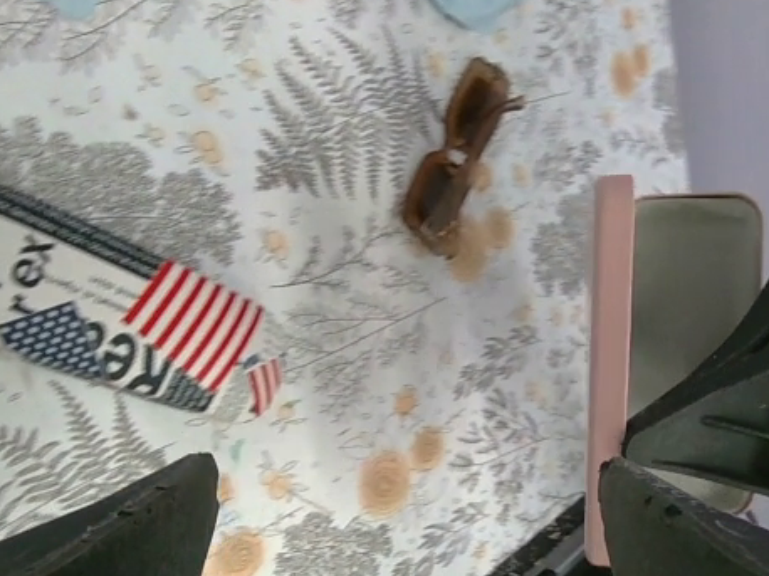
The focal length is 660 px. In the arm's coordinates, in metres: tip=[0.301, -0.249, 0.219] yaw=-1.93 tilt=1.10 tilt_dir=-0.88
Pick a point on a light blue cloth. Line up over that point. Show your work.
Light blue cloth: at (474, 0)
Where the gripper would land: (94, 428)
Error right in the image: about 0.234 m
Error up in the image: about 0.288 m
Image right, in the arm's axes = (cos(yaw), sin(yaw)) = (cos(-1.93), sin(-1.93)) = (-0.352, -0.936)
Image up, in the arm's axes = (-sin(yaw), cos(yaw)) = (0.936, -0.352)
Move = error right * image right + error up * image up = 0.234 * (-0.352, -0.936) + 0.288 * (0.936, -0.352) = (0.187, -0.320) m
New position = tip + move = (0.301, -0.249) + (0.187, -0.320) = (0.488, -0.569) m
Length of the move = sqrt(0.187^2 + (-0.320)^2) = 0.371 m
Lined up already (within 0.02 m)? 0.371 >= 0.02, so no
